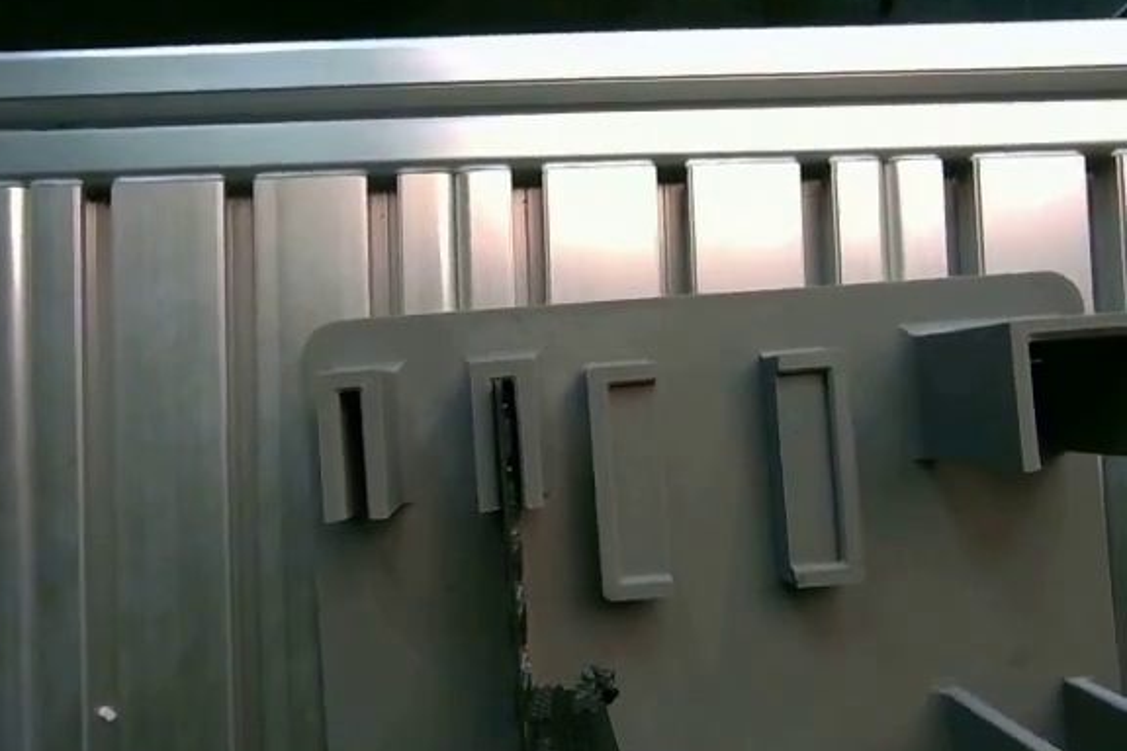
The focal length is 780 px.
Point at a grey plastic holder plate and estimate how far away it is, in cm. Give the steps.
Location: (742, 542)
Edge pixels: (320, 595), (1104, 541)
Span in pixels = √((1104 - 320)² + (595 - 541)²) = 786 px
Real span ≈ 20.8 cm
Distance = focal length × real span / span in pixels = 780 × 20.8 / 786 = 20.6 cm
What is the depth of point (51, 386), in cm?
20.7
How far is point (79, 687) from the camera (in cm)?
20.6
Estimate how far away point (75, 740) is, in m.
0.205
